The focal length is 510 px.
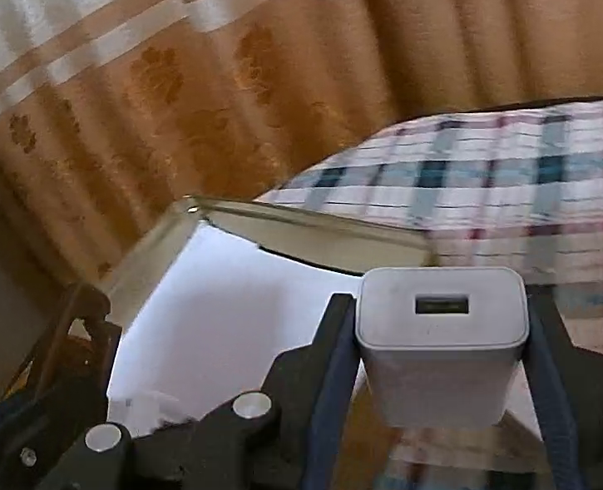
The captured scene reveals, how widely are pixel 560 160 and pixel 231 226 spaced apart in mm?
225

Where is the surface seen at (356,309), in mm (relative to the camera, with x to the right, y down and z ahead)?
(12, 15, 117)

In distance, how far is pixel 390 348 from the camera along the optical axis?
0.11 metres

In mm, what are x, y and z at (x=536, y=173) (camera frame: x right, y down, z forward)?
(151, -45, 303)

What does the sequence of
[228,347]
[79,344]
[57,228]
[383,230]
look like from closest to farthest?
[79,344]
[383,230]
[228,347]
[57,228]

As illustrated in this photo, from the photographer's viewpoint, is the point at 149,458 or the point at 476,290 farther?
the point at 476,290

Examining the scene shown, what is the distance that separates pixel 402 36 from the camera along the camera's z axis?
426mm

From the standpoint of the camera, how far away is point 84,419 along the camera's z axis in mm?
145

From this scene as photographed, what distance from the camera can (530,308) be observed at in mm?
106

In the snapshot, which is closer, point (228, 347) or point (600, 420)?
point (600, 420)

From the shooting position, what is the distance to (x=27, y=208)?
986mm

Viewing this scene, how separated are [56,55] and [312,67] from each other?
0.39 meters

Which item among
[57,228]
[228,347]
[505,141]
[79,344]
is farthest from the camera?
[57,228]

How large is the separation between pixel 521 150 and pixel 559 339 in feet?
0.85

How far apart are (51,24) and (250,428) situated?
0.71 m

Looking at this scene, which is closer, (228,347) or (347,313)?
(347,313)

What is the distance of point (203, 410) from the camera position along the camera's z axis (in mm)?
270

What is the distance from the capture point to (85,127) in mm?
702

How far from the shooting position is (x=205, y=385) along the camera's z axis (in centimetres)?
28.1

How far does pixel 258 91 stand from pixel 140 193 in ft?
1.16

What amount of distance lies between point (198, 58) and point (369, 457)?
0.55 m

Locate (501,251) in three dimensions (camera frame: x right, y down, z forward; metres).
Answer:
(0.113, 0.005, 0.275)

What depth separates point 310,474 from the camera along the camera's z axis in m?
0.08
